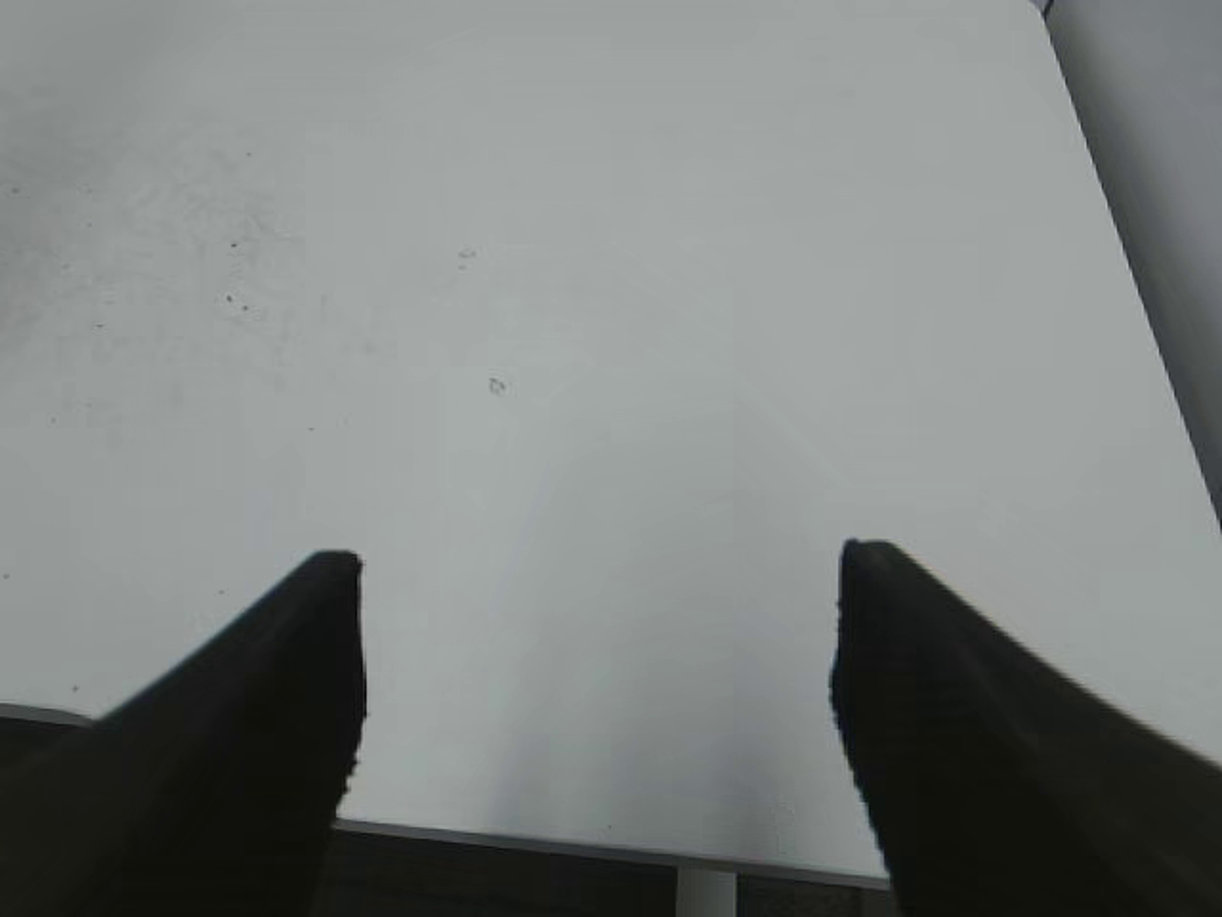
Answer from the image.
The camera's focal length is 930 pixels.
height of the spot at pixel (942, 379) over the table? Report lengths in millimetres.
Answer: It's 0 millimetres up.
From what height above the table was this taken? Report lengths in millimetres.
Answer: The camera is at 325 millimetres.
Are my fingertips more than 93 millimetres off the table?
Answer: yes
